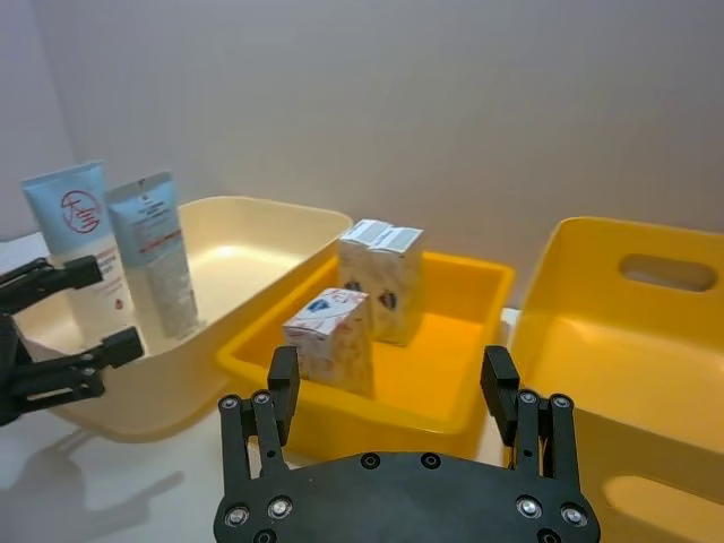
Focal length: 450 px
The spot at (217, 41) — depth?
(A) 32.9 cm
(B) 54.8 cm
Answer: (B)
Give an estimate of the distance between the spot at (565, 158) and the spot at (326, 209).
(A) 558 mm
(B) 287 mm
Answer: (B)
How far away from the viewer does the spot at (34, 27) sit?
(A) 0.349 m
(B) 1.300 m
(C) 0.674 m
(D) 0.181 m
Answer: (C)
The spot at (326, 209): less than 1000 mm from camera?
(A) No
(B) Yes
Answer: (B)
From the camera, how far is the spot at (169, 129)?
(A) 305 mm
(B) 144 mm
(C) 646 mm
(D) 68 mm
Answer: (C)
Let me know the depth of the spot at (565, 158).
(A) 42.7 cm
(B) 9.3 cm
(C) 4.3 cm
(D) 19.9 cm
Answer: (A)
